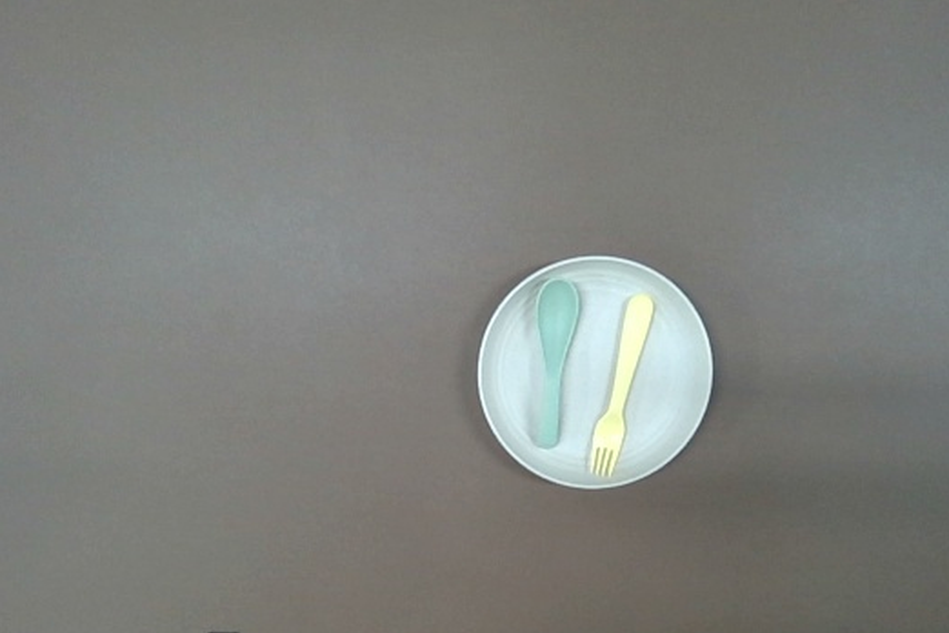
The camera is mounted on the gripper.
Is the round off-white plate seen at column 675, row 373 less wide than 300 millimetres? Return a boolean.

true

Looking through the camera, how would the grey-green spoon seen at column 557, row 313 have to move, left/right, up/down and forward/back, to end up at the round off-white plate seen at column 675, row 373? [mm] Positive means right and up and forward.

+105, -50, +17

